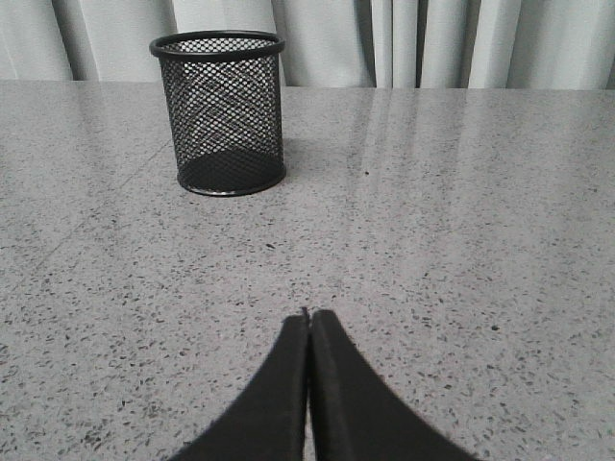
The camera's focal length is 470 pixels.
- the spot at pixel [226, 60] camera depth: 28.6 centimeters.
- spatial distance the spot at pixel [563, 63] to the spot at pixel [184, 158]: 47.4 centimeters.
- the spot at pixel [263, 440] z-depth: 6.5 centimeters.
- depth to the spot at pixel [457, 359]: 19.7 centimeters.
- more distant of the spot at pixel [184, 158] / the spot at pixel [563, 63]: The spot at pixel [563, 63].
